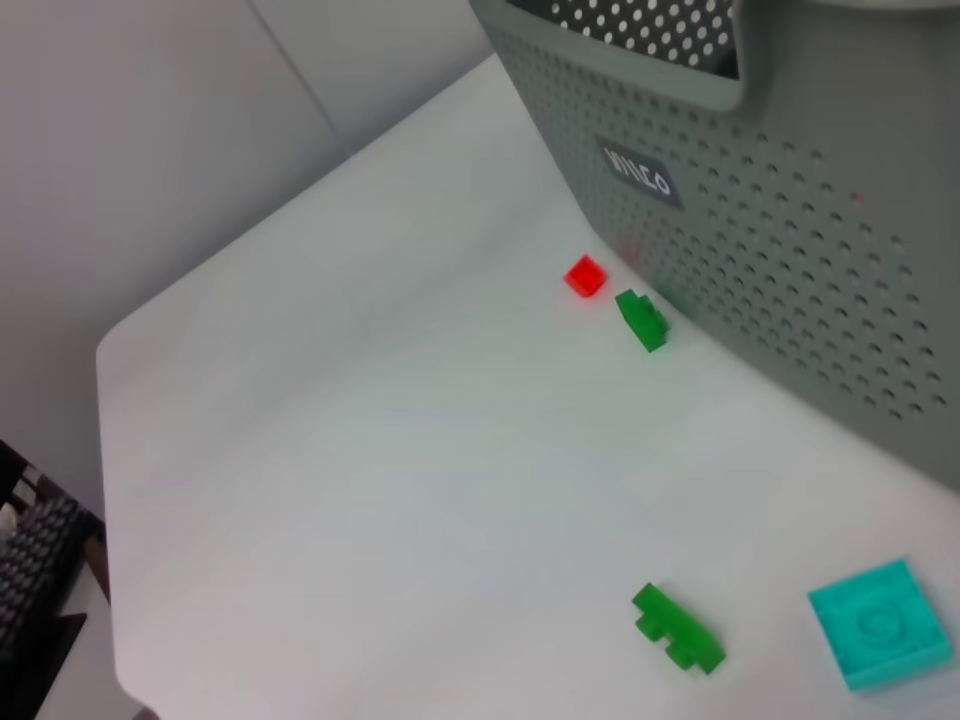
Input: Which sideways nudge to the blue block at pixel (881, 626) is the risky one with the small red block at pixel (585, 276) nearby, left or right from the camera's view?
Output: Left.
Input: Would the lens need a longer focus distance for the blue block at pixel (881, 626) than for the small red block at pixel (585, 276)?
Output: No.
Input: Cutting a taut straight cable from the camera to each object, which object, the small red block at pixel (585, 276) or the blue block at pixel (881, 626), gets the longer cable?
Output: The small red block.
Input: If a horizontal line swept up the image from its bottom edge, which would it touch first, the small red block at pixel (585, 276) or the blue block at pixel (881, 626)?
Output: The blue block.
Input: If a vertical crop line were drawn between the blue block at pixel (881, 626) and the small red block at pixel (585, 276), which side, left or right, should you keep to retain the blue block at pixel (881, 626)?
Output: Right.
